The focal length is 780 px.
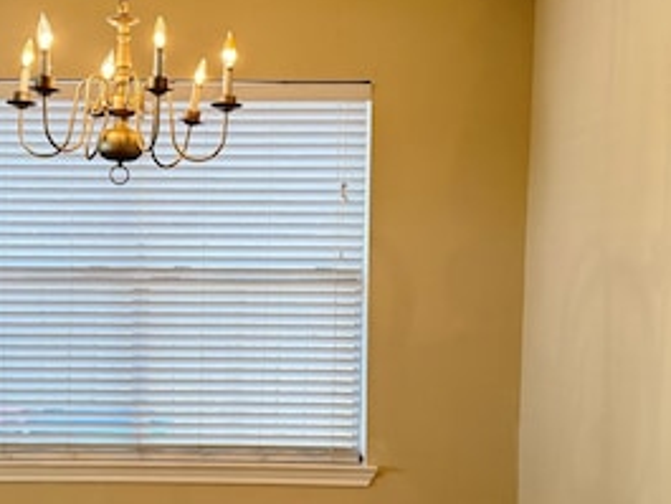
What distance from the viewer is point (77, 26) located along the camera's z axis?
2923 millimetres

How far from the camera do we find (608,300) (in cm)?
271

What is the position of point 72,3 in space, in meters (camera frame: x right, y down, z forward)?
(-1.02, -0.96, 2.92)

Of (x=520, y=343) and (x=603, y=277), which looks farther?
(x=520, y=343)

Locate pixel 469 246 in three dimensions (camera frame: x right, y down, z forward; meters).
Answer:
(0.49, -0.01, 3.26)

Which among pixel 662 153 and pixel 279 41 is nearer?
pixel 662 153

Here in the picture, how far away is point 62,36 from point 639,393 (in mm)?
2327

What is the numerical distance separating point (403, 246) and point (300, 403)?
747 mm

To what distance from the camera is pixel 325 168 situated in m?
3.19

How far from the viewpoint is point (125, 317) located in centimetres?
302

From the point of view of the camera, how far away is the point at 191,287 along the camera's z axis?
3.08 m

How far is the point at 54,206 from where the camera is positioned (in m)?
2.95

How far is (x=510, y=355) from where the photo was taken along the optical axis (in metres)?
3.29

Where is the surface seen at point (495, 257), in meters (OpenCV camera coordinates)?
(0.59, 0.03, 3.28)

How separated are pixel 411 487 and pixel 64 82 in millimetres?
2101

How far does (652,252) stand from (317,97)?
132 cm

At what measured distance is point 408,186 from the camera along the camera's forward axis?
127 inches

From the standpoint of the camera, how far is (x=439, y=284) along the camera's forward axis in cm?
323

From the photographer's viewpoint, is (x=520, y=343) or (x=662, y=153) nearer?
(x=662, y=153)

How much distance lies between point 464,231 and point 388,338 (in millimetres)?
509

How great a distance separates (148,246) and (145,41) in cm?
79
